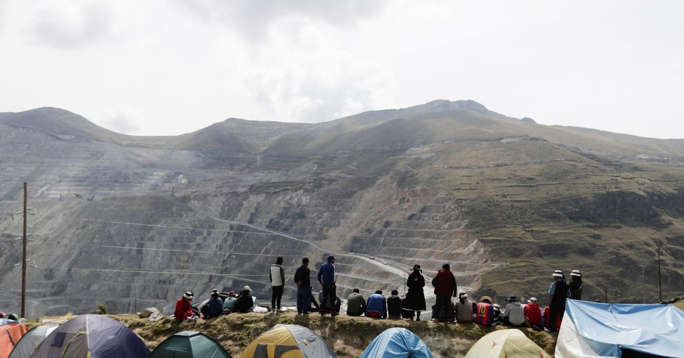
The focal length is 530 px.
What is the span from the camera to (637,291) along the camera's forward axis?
6042 cm

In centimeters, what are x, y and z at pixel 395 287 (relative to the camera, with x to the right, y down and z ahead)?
(638, 1292, 6344)

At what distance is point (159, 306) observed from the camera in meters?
78.2

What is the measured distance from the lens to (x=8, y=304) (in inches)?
3041

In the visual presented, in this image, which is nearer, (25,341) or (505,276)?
(25,341)

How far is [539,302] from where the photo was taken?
56.8 m

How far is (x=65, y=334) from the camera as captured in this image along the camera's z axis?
13231 mm

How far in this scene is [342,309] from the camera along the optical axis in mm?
56041

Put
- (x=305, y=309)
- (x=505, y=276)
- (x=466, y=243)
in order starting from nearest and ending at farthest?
(x=305, y=309) → (x=505, y=276) → (x=466, y=243)

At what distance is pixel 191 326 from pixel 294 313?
10.7ft

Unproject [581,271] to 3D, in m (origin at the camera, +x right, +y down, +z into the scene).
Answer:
(29.41, 11.32, 65.74)

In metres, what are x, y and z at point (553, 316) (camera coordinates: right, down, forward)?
(5.78, 3.76, 14.66)

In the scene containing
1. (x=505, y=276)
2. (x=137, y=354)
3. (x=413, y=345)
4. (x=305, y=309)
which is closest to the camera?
(x=413, y=345)

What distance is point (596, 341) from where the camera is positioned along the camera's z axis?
449 inches

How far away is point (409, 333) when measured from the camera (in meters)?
11.7

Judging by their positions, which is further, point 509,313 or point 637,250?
point 637,250

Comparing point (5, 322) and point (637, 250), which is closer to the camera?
point (5, 322)

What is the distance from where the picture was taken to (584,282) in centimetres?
6160

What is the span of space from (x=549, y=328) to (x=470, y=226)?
6623cm

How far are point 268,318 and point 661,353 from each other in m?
10.5

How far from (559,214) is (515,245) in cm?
1247

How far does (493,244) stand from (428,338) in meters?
61.0

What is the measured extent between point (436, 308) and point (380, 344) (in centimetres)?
495
